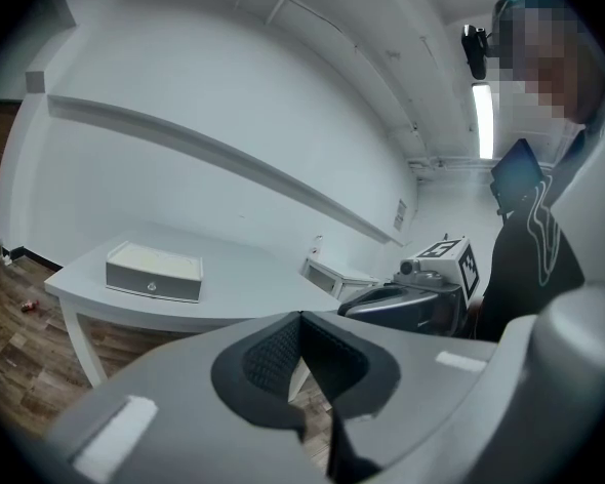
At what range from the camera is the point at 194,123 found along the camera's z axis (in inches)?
30.50

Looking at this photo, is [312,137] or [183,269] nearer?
[183,269]

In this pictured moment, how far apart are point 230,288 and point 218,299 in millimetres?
89

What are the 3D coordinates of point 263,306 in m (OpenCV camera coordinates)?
(-0.123, 0.200, 0.454)

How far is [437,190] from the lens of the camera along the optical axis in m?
2.590

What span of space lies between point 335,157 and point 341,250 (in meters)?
1.142

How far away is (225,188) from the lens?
1.114 m

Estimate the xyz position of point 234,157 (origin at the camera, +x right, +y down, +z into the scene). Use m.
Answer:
(-0.545, -0.675, 1.087)

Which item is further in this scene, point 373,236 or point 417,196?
point 417,196

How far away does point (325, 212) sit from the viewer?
1700 millimetres

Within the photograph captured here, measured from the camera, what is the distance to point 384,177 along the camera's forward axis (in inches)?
79.58

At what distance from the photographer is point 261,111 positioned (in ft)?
3.253

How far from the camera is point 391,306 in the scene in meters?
0.123

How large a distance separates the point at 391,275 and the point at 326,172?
9.122 feet

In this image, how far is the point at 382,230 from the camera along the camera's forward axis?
90.08 inches

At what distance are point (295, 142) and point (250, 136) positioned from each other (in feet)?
1.305

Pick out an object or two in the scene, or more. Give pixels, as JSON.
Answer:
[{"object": "box", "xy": [153, 271]}]

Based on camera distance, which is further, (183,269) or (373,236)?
(373,236)
